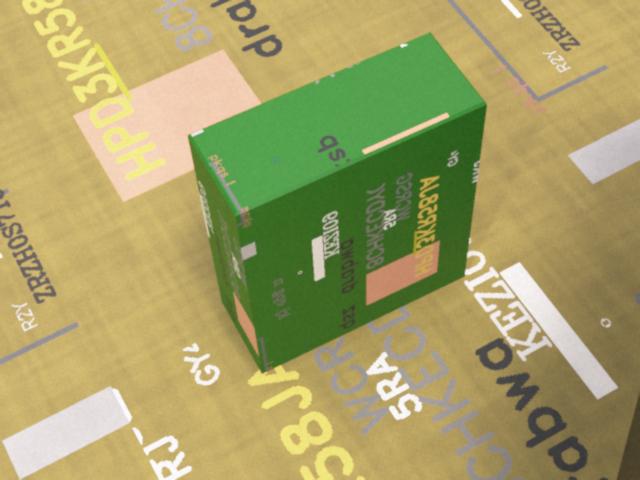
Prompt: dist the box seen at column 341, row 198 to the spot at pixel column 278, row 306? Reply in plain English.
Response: The distance of the box seen at column 341, row 198 from the spot at pixel column 278, row 306 is about 0.045 m.

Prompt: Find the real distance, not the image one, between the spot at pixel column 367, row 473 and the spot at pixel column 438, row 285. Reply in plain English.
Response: The actual distance between the spot at pixel column 367, row 473 and the spot at pixel column 438, row 285 is close to 0.068 m.

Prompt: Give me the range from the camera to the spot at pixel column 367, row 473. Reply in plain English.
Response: From the lens, the spot at pixel column 367, row 473 is about 0.356 m away.

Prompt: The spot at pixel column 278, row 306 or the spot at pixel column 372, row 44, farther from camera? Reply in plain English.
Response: Between the spot at pixel column 278, row 306 and the spot at pixel column 372, row 44, the more distant from the lens is the spot at pixel column 372, row 44.

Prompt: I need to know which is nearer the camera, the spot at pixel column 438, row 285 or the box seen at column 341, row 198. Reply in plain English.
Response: In this photo, of the spot at pixel column 438, row 285 and the box seen at column 341, row 198, the one closer to the camera is the box seen at column 341, row 198.

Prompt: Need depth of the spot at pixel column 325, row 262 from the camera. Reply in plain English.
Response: As far as I can tell, the spot at pixel column 325, row 262 is 0.339 m from the camera.

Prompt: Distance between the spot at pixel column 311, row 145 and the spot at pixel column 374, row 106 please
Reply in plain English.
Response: distance from the spot at pixel column 311, row 145 to the spot at pixel column 374, row 106 is roughly 0.021 m

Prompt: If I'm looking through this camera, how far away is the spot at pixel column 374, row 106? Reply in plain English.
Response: In camera coordinates, the spot at pixel column 374, row 106 has a depth of 0.316 m.

